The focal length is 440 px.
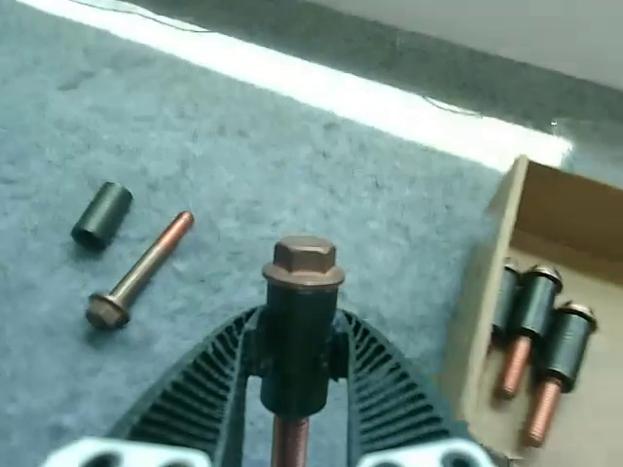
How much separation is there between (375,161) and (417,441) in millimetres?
235

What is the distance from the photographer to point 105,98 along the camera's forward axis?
1.026 feet

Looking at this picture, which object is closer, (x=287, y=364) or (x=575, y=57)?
(x=287, y=364)

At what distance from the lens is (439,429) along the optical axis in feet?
0.268

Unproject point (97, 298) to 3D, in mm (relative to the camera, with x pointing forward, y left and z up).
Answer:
(198, 101, -29)

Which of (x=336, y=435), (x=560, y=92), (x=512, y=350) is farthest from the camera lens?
(x=560, y=92)

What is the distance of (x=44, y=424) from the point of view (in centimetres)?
17.6

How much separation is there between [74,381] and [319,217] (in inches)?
5.75

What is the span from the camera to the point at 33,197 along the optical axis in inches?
9.82

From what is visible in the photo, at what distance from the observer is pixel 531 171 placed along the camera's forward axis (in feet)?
0.777

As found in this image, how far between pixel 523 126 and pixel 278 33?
227mm

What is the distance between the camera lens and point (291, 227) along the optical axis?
25.3 cm

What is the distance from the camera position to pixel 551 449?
0.187 metres

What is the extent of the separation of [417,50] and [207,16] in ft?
0.642

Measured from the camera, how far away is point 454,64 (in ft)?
1.289

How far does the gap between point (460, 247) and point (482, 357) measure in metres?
0.109

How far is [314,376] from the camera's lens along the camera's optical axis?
0.381 feet

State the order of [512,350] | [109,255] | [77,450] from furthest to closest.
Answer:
[109,255] > [512,350] > [77,450]

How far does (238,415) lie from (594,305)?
218 mm

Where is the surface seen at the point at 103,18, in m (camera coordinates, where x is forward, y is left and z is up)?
(0.388, 0.193, 0.190)

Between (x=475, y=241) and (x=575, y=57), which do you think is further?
(x=575, y=57)

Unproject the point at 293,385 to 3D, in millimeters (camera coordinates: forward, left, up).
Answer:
(115, 8, -40)
